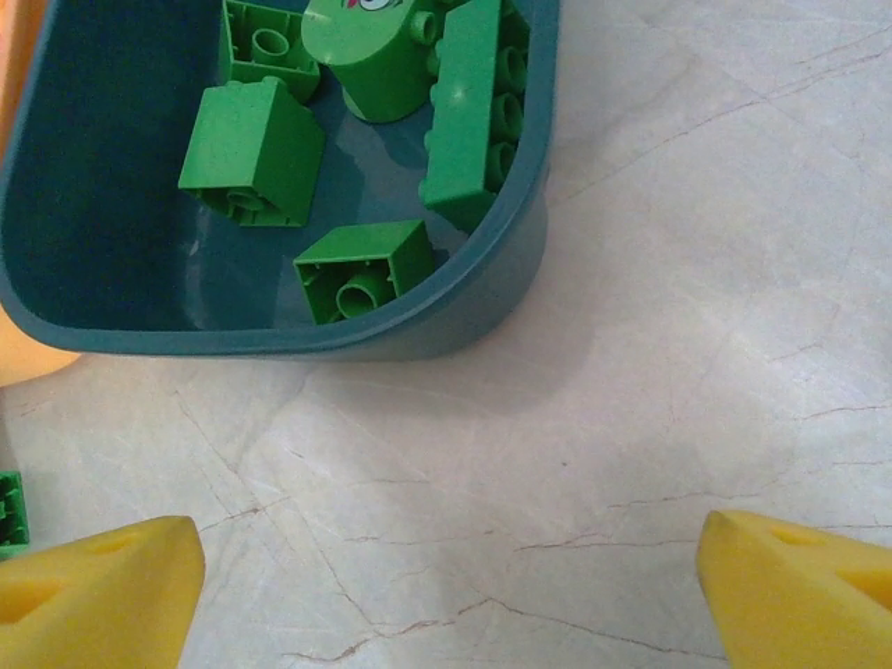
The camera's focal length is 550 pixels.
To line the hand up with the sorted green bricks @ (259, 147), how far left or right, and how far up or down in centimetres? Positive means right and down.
-5.9, -5.0
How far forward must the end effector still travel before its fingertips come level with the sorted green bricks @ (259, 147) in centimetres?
11.3
